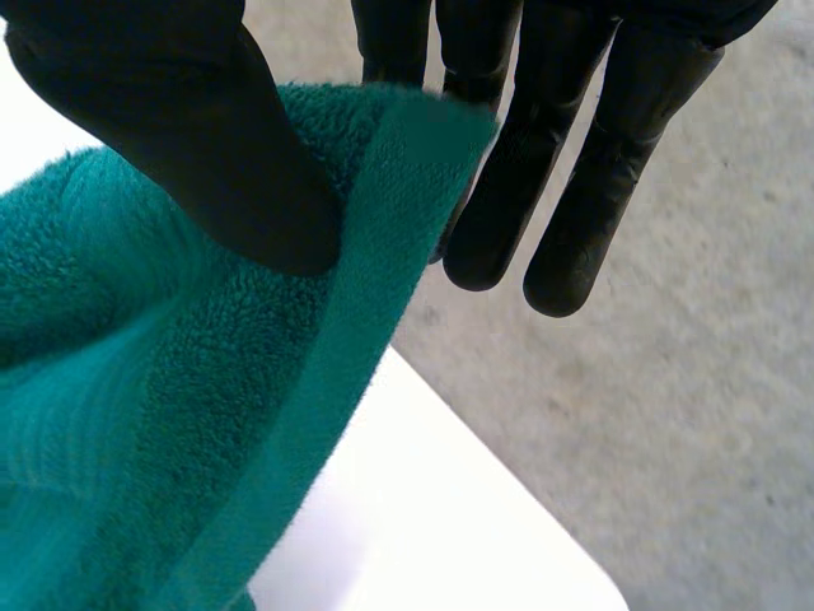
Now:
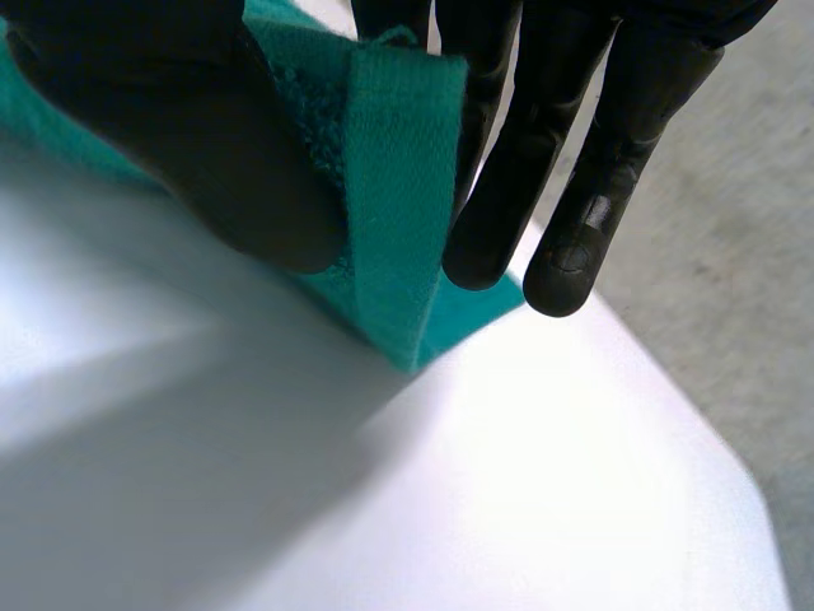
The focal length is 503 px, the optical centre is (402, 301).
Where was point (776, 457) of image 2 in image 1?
[640, 574]
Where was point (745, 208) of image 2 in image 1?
[579, 352]
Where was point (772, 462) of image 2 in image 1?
[638, 579]
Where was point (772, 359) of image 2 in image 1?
[622, 483]
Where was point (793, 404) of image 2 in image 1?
[644, 523]
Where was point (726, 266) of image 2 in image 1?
[573, 402]
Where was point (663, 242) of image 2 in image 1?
[519, 382]
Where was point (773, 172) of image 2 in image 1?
[595, 322]
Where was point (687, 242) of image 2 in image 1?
[538, 382]
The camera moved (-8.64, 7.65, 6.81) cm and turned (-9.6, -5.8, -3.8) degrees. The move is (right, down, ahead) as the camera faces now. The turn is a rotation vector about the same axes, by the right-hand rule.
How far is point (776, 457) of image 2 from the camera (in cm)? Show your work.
Same point in image 1: (640, 574)
Lens distortion: small
With the camera's turn undone = (640, 574) rotated by (9.6, 5.8, 3.8) degrees = (668, 500)
Shift in x = 668 - 776 = -108 px
Pixels from centre = 668 - 402 = 266 px
Depth = (focal length · move right - pixels from centre · move ahead) / shift = (503 · (-8.64) - 266 · 6.81) / (-108) = (-4345.92 - 1811.46) / (-108) = -6157.38 / (-108) = 57.0 cm
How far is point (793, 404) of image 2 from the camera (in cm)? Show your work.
Same point in image 1: (644, 523)
Lens distortion: small
With the camera's turn undone = (644, 523) rotated by (9.6, 5.8, 3.8) degrees = (680, 454)
Shift in x = 680 - 793 = -113 px
Pixels from centre = 680 - 402 = 278 px
Depth = (focal length · move right - pixels from centre · move ahead) / shift = (503 · (-8.64) - 278 · 6.81) / (-113) = (-4345.92 - 1893.18) / (-113) = -6239.1 / (-113) = 55.2 cm
